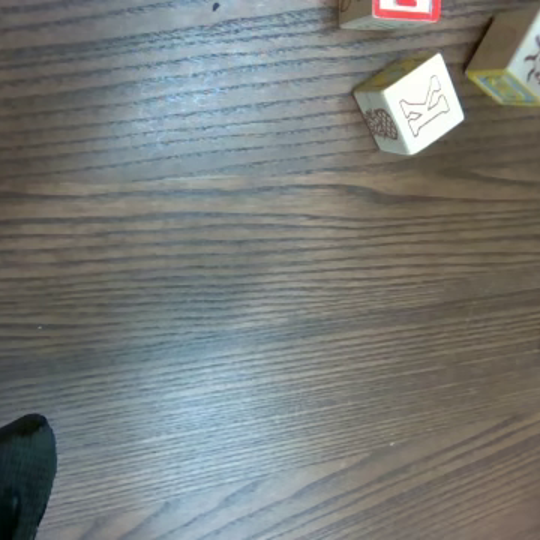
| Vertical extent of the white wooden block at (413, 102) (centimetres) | 3.0 |
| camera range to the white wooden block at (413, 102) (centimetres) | 19.5 |
